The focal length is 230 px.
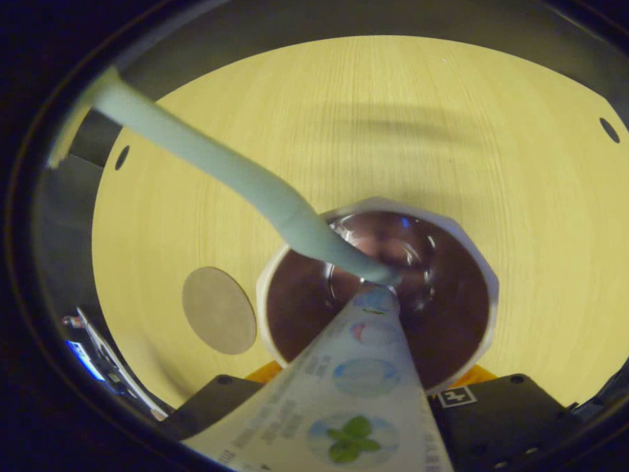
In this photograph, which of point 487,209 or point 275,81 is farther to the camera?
point 275,81

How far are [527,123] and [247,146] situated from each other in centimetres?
29.5

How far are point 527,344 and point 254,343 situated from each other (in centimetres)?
25.1

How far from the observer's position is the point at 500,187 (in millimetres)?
134

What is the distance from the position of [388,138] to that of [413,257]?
113 mm

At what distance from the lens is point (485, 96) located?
5.54 inches

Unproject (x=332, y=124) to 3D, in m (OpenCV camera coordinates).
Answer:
(0.011, -0.113, 0.180)

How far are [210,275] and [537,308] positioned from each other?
301mm

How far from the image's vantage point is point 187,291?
20.4 cm

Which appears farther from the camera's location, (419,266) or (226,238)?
(226,238)

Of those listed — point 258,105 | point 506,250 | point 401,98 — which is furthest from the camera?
point 258,105

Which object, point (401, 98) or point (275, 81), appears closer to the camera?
point (401, 98)

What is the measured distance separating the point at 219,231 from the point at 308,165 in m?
0.104

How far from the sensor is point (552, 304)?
4.16 inches

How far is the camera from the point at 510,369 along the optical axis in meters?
0.110

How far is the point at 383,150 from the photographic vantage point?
16.5 cm

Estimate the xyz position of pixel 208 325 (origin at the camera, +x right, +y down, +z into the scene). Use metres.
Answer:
(-0.114, 0.099, 0.194)

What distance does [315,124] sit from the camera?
0.185 meters

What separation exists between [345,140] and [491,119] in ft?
0.486

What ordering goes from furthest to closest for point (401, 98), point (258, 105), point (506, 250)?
point (258, 105)
point (401, 98)
point (506, 250)

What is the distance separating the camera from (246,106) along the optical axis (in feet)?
0.703

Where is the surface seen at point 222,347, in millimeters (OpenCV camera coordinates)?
(-101, 123, 189)

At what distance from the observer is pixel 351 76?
184mm
